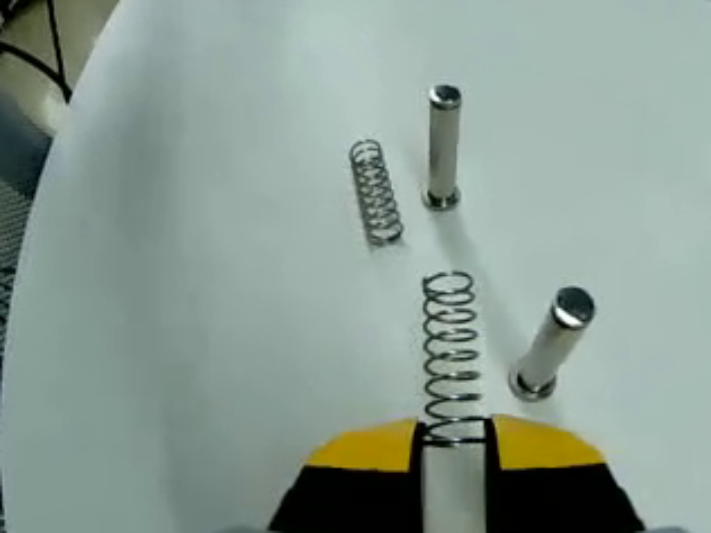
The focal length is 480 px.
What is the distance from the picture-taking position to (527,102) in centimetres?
24.1

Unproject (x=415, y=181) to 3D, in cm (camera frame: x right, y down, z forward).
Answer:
(2.7, -4.0, 21.7)

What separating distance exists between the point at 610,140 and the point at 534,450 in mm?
192

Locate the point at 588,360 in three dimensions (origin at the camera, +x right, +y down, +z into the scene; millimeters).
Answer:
(84, 37, 158)

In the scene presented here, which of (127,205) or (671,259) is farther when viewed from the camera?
(127,205)

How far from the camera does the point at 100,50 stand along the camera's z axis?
13.47 inches

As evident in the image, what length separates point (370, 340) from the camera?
176mm

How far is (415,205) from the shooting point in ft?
0.685

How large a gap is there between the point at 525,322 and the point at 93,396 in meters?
0.178

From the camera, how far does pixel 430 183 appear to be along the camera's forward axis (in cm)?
19.9

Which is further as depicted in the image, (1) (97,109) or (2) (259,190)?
(1) (97,109)

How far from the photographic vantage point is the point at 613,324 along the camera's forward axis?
0.538 ft

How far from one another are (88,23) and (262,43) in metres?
2.753

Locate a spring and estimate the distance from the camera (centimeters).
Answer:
(451, 356), 16.7 centimeters

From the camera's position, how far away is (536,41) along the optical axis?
0.277 metres

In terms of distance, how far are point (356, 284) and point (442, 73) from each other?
0.151m

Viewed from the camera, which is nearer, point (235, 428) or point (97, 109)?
point (235, 428)

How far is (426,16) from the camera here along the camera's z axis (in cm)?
30.5
